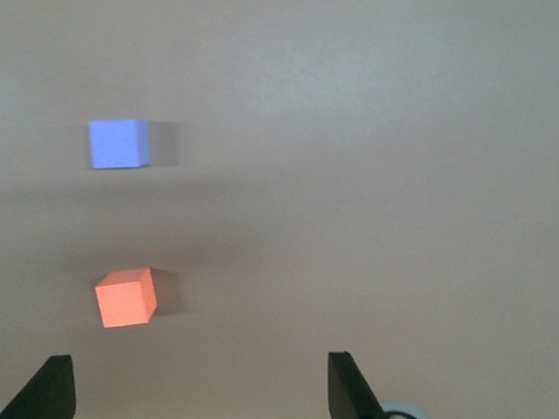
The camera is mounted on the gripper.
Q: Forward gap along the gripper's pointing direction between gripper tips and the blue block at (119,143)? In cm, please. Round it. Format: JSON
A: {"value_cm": 39}
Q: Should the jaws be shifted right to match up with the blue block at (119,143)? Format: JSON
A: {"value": false}
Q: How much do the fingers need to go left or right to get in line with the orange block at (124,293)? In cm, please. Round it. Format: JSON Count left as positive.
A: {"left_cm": 13}
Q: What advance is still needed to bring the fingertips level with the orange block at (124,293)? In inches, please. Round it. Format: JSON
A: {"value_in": 16}
